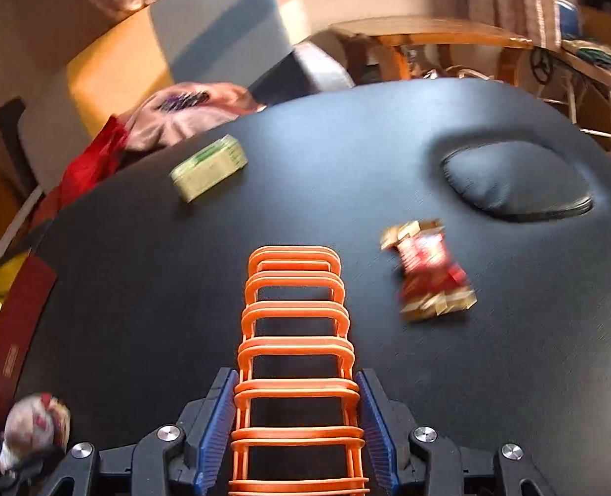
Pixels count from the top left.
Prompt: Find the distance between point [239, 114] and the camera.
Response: 54.7 cm

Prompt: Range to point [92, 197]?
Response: 43.9 cm

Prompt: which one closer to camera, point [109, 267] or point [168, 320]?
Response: point [168, 320]

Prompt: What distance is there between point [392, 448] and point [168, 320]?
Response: 18.6 cm

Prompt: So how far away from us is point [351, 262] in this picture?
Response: 19.6 cm

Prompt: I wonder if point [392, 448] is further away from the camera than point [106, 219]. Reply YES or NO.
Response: NO

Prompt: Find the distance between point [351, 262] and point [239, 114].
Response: 47.1 cm

